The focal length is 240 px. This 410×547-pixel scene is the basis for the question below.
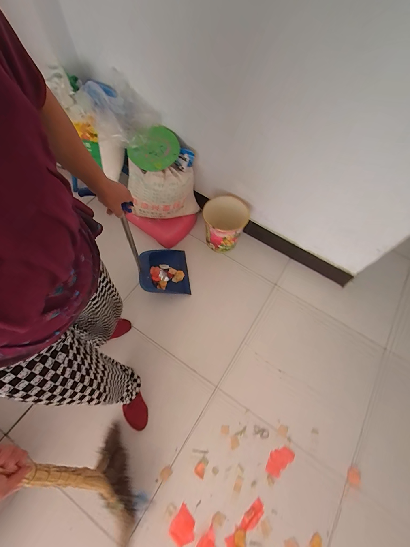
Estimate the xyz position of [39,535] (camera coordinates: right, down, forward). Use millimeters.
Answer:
(-601, 951, 884)

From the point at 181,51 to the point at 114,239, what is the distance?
0.769 metres

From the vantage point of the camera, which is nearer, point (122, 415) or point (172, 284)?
point (122, 415)

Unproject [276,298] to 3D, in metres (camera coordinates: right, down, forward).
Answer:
(0.389, 0.138, 1.328)

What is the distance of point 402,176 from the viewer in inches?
27.22

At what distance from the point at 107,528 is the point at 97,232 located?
110.5cm

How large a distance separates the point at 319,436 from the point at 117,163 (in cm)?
160.6

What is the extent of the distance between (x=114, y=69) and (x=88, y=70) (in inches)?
8.39

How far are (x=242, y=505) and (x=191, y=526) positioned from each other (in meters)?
0.198

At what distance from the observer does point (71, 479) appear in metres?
0.572

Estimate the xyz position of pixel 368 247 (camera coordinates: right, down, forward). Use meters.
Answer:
(0.755, -0.118, 1.119)

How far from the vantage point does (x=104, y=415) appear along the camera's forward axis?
1022 millimetres

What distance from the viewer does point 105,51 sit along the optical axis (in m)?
1.031

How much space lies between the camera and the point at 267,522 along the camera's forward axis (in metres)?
0.902

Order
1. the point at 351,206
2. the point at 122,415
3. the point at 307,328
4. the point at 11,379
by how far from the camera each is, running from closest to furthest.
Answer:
the point at 11,379 → the point at 351,206 → the point at 122,415 → the point at 307,328

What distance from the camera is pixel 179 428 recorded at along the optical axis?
103.4 cm

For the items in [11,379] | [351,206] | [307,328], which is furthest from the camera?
[307,328]

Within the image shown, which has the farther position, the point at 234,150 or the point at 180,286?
the point at 180,286

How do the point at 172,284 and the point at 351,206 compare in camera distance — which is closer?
the point at 351,206

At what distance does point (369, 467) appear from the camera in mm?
1006

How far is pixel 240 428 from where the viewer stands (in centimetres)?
102.8

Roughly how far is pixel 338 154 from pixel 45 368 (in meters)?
0.862

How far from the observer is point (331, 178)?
0.790m
